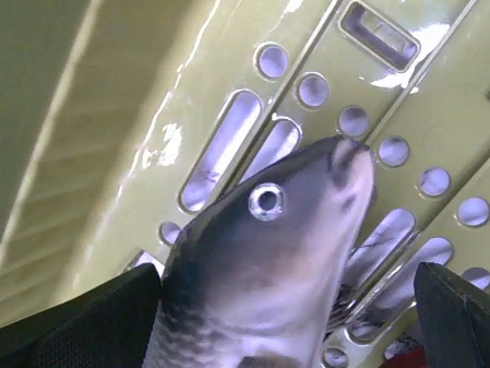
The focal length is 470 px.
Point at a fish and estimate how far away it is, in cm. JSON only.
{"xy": [262, 249], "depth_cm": 12.3}
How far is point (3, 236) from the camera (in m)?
0.15
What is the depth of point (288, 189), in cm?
12.2
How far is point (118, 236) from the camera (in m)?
0.19
